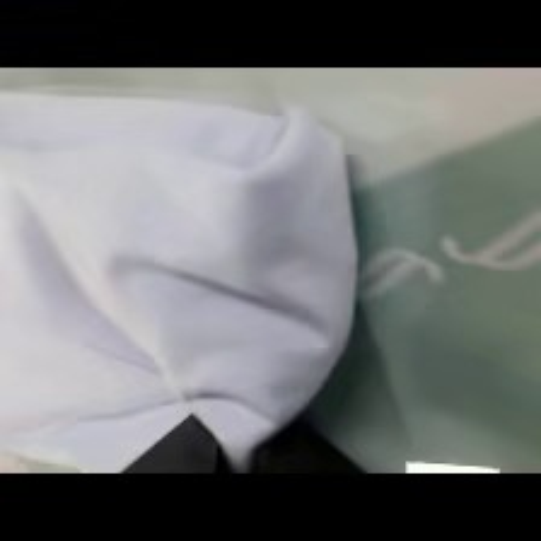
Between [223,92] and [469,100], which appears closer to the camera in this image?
[469,100]

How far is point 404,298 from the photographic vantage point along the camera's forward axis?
0.414ft

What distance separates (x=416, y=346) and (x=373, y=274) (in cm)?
2.0

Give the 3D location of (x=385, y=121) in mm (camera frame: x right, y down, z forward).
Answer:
(30, -36, 112)

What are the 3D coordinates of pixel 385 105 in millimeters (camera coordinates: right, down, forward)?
(30, -39, 110)

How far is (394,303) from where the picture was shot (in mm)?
128

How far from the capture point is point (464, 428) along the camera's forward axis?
128 mm

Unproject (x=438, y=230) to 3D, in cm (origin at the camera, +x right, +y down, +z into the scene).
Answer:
(4.2, -1.5, 11.4)

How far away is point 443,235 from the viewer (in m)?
0.114

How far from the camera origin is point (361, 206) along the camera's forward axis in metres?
0.125

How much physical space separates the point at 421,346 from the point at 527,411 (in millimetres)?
25

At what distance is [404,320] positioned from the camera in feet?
0.421

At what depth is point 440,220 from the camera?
0.113 meters

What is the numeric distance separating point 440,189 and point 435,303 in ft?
0.083

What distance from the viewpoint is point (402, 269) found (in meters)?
0.124

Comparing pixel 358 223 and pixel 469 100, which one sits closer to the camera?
pixel 469 100

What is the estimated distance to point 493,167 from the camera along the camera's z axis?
0.333ft

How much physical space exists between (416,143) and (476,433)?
0.218 ft

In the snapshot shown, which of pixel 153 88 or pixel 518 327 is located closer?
pixel 518 327

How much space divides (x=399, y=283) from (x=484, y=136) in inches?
1.45
